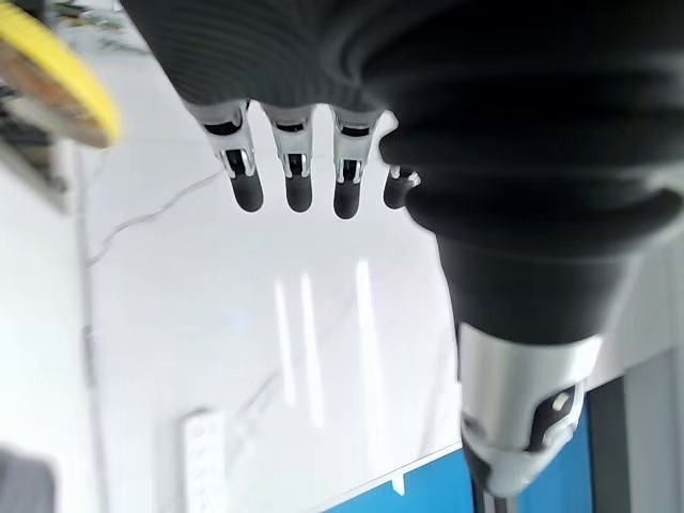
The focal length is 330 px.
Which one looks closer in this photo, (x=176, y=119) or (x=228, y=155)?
(x=228, y=155)

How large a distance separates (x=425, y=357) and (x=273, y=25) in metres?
0.964

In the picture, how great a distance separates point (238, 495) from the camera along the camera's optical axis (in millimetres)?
735

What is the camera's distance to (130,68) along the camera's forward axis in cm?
65.1

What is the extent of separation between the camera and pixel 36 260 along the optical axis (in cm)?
37.4

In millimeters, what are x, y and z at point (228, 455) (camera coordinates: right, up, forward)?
(-248, -371, 702)

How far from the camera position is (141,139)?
658 millimetres

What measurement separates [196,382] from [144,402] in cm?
9.4

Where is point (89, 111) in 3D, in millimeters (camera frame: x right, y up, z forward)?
(-187, 121, 243)

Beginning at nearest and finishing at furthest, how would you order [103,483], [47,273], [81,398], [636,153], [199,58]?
[636,153]
[199,58]
[47,273]
[81,398]
[103,483]

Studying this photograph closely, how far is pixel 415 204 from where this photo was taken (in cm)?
6.7

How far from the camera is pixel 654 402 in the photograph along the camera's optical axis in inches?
58.15

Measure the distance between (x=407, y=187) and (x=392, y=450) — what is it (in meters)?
0.924

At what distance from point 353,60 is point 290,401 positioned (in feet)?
2.662

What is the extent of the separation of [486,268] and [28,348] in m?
0.445

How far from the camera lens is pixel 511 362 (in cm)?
6.6

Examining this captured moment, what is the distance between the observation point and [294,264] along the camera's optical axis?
31.17 inches

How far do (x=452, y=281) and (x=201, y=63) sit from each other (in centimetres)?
7.3

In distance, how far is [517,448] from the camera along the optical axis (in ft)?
0.247

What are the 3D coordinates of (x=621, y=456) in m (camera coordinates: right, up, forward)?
(1.275, -0.833, 1.549)

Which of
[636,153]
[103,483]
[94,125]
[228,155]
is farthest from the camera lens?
[103,483]

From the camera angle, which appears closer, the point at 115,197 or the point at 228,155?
the point at 228,155

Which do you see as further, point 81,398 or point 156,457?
point 156,457
